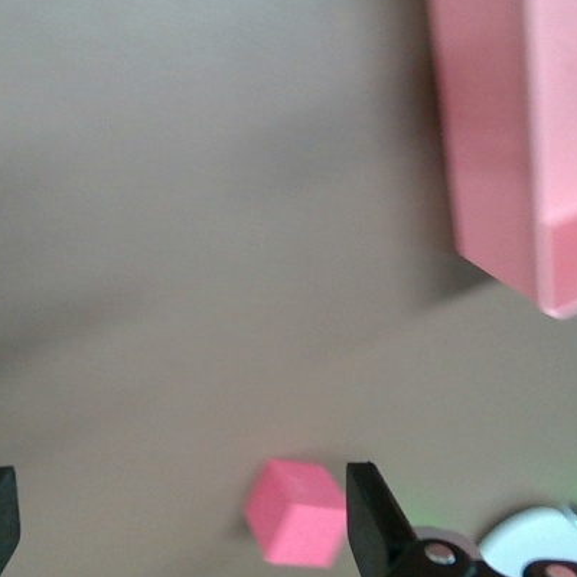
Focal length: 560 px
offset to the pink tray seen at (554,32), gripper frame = Right by 273 mm, then up by 211 mm, then forward by 288 mm
